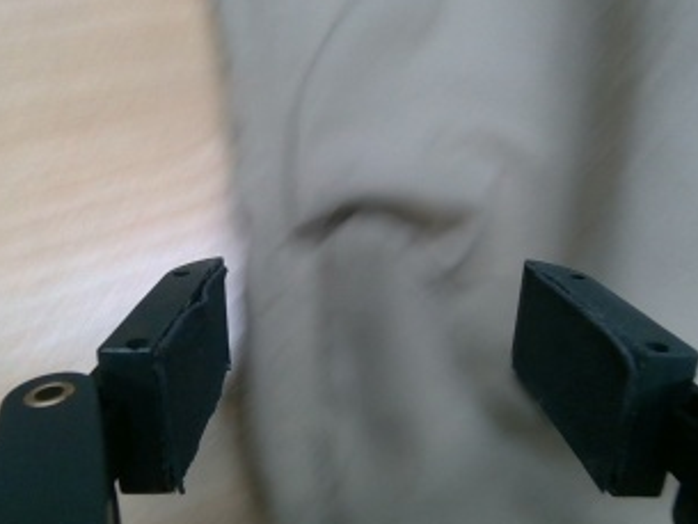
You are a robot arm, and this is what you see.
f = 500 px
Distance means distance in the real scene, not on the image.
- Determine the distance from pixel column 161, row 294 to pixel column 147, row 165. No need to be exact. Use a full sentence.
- In the real scene, pixel column 161, row 294 and pixel column 147, row 165 are separated by 3 inches, point to point.
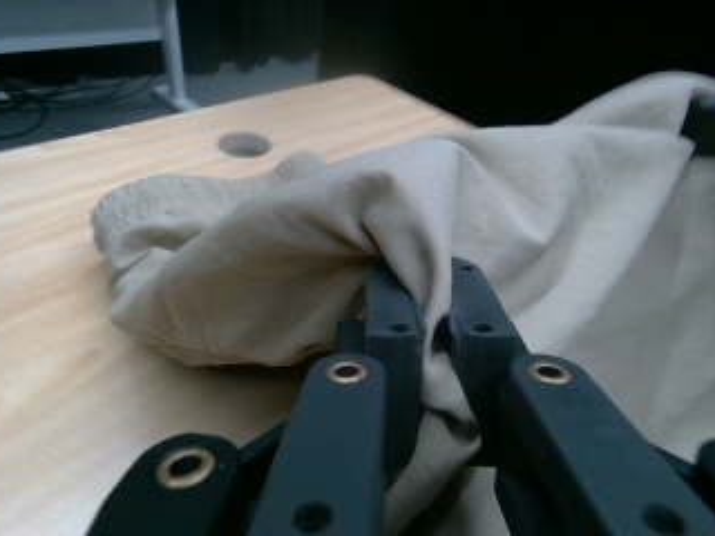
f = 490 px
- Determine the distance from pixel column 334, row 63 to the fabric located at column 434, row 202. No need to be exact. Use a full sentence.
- In the real scene, pixel column 334, row 63 and the fabric located at column 434, row 202 are separated by 59 inches, point to point.
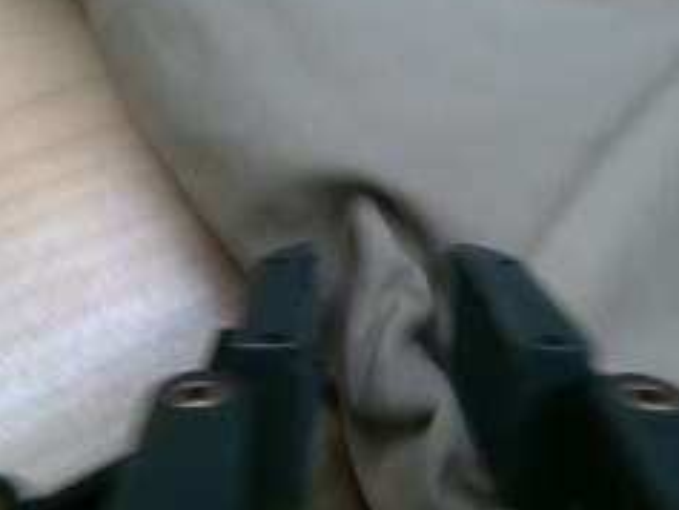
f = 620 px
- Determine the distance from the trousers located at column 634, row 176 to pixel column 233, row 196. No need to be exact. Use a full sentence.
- In the real scene, the trousers located at column 634, row 176 and pixel column 233, row 196 are separated by 4 inches, point to point.
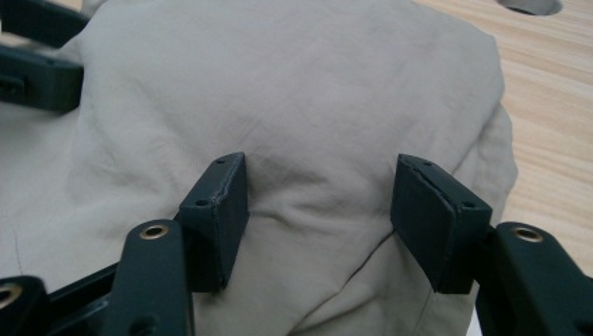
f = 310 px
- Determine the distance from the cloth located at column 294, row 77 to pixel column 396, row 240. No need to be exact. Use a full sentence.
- In the real scene, the cloth located at column 294, row 77 and pixel column 396, row 240 are separated by 3 inches, point to point.
